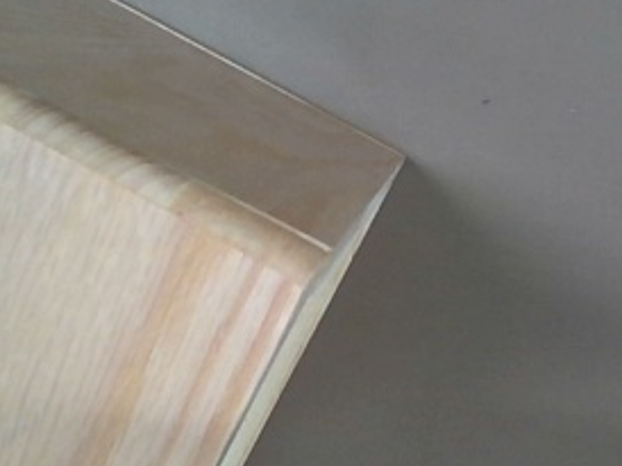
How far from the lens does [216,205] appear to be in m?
0.207

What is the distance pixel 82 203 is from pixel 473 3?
28.6cm

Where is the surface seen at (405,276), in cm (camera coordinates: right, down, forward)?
(5.1, 2.3, 48.7)

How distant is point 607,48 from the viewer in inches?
17.14

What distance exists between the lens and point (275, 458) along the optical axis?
53.3 centimetres

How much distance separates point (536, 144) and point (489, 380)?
0.443 feet

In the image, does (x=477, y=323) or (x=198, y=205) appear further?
(x=477, y=323)

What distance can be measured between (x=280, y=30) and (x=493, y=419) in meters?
0.242

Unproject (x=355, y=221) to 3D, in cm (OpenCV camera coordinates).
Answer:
(1.6, -0.4, 31.5)

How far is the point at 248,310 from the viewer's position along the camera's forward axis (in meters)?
0.208

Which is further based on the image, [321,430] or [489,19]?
[321,430]

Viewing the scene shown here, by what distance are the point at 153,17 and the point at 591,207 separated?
244 millimetres

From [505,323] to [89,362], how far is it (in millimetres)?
301

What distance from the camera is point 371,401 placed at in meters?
0.512

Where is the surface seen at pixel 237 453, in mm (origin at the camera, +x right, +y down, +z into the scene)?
(-19, 59, 245)

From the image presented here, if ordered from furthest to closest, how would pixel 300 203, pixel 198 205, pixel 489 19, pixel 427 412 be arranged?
pixel 427 412
pixel 489 19
pixel 300 203
pixel 198 205

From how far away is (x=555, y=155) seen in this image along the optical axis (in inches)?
17.86

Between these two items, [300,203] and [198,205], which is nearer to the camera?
[198,205]

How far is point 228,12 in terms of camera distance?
46.8cm

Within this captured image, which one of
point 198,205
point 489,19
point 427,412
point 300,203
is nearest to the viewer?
point 198,205

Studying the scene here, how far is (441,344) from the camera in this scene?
49.4 cm

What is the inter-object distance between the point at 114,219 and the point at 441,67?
0.915ft

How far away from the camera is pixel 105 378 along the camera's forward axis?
8.96 inches
